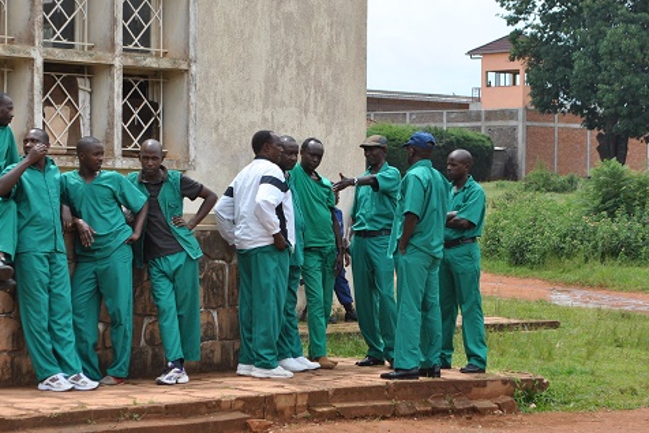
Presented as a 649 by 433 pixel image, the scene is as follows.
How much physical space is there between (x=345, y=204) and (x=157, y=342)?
15.0ft

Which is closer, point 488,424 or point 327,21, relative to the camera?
point 488,424

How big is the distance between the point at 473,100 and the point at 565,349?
46.4 m

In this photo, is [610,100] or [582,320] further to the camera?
[610,100]

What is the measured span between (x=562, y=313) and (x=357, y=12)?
4708 millimetres

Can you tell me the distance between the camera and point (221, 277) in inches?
392

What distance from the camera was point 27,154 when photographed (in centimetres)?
862

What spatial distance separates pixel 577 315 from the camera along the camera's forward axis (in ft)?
52.1

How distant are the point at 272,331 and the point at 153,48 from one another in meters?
3.89

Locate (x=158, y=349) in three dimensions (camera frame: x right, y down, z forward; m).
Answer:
(-1.20, 0.96, 9.60)

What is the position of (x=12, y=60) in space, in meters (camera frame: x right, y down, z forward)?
(-2.65, -1.33, 11.38)

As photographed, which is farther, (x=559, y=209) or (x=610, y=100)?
(x=610, y=100)

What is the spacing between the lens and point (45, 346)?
337 inches

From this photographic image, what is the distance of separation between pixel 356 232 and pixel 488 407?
187 centimetres

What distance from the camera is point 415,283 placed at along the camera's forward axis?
955cm

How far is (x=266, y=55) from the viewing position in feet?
42.6

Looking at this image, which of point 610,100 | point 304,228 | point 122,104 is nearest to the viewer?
point 304,228

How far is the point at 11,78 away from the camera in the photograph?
453 inches

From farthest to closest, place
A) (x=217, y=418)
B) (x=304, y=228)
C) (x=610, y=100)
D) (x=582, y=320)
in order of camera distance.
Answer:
(x=610, y=100) → (x=582, y=320) → (x=304, y=228) → (x=217, y=418)

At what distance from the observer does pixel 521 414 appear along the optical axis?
31.6 ft

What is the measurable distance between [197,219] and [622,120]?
33.2m

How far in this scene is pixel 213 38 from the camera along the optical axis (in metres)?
12.5

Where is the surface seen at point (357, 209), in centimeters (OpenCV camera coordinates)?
(27, -6, 1070)
